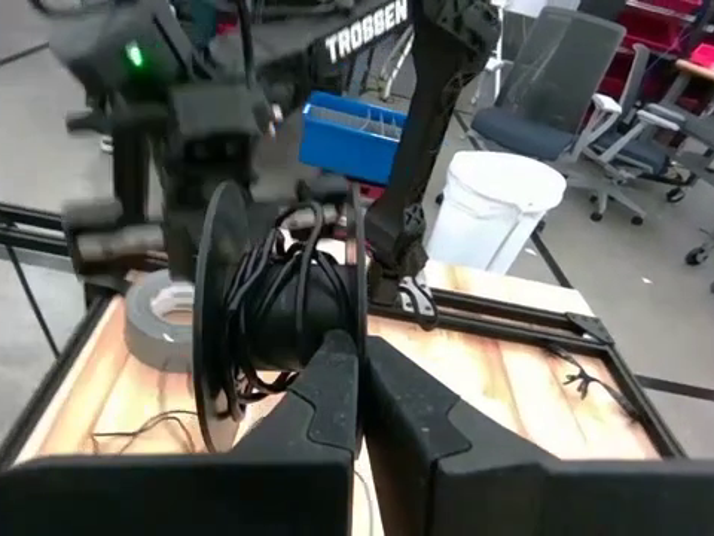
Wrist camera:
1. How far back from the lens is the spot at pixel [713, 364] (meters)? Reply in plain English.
Looking through the camera, the spot at pixel [713, 364] is about 2.36 m away.
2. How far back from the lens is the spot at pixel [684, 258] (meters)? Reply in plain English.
Looking through the camera, the spot at pixel [684, 258] is about 3.28 m away.
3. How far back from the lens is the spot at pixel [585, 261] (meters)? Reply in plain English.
Looking through the camera, the spot at pixel [585, 261] is about 2.90 m away.
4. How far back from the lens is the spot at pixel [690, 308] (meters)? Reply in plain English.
Looking through the camera, the spot at pixel [690, 308] is about 2.75 m away.
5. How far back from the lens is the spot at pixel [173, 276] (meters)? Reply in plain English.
Looking through the camera, the spot at pixel [173, 276] is about 0.30 m away.
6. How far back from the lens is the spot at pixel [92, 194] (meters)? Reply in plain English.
Looking through the camera, the spot at pixel [92, 194] is about 2.11 m away.
